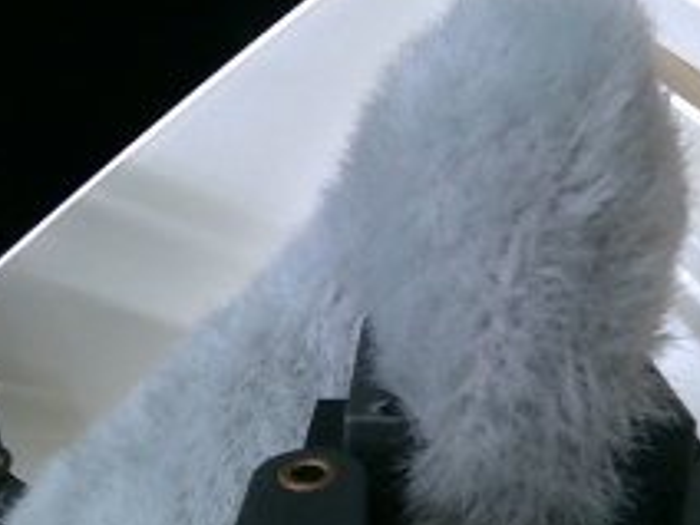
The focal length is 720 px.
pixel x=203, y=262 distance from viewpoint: 0.269 metres.
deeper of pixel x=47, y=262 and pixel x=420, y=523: Pixel x=47, y=262.
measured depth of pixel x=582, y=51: 0.080 metres.
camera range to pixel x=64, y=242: 0.249 metres.
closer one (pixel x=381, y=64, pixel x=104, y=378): Pixel x=381, y=64.
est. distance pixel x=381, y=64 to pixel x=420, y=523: 0.194 metres.
